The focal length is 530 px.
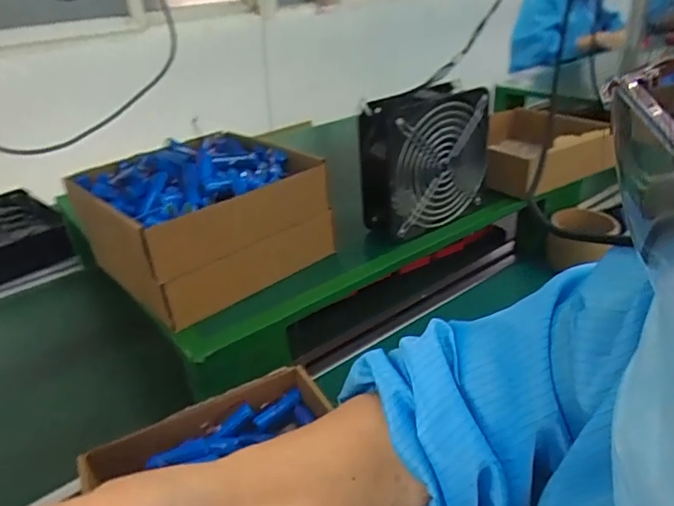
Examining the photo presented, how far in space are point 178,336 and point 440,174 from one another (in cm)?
32.4

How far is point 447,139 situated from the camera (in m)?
0.570

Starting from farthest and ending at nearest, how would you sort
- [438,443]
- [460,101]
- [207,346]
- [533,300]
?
[460,101]
[207,346]
[533,300]
[438,443]

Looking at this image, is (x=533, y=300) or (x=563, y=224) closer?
(x=533, y=300)

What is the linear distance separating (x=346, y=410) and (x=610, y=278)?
0.173 meters

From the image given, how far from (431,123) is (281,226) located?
19.0 cm

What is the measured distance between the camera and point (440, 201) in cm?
60.3

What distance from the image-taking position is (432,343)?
1.084 ft

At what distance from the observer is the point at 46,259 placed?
2.668 feet

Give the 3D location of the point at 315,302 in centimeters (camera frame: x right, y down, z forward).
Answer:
(-2.1, 4.8, 51.1)

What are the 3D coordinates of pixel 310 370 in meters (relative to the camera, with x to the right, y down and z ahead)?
(-0.029, 0.129, 0.578)

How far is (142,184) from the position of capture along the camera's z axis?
51.9cm

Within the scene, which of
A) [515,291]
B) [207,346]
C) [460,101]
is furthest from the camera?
[515,291]

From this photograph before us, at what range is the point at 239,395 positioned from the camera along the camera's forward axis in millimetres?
484

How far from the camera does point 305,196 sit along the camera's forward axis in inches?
20.68

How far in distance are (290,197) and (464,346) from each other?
0.247 meters

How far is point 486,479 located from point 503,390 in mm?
50

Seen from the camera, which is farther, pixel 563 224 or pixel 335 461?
pixel 563 224

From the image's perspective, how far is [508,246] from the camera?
78.7 centimetres

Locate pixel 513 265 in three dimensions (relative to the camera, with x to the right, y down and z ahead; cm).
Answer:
(24.4, 1.8, 72.9)

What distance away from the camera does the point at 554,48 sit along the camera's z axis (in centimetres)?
203.4

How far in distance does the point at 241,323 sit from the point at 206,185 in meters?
0.144
